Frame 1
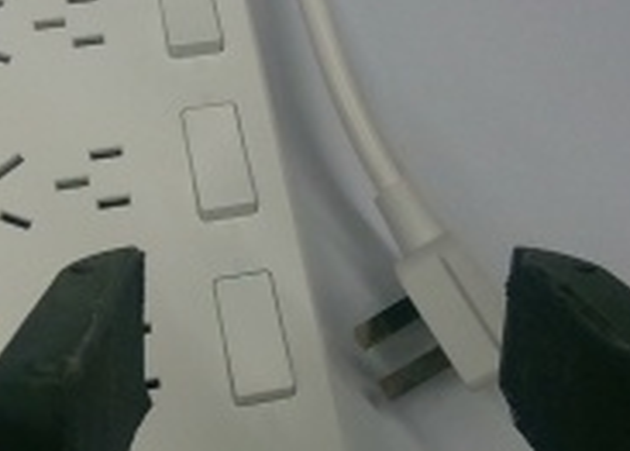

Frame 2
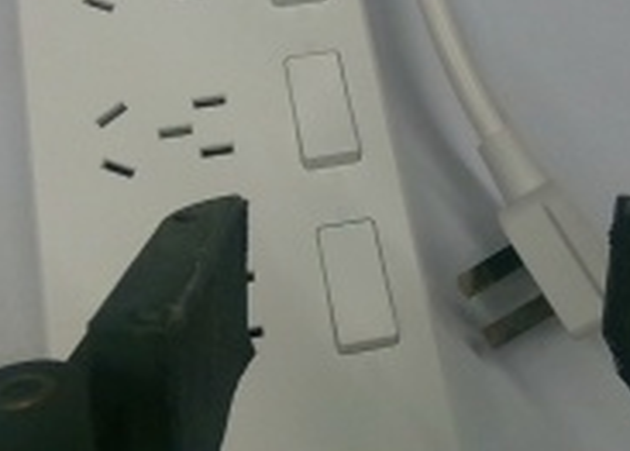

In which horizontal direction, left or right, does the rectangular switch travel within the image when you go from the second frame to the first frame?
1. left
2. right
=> 1
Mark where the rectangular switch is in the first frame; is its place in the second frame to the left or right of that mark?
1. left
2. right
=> 2
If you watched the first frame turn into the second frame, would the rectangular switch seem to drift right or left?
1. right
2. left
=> 1
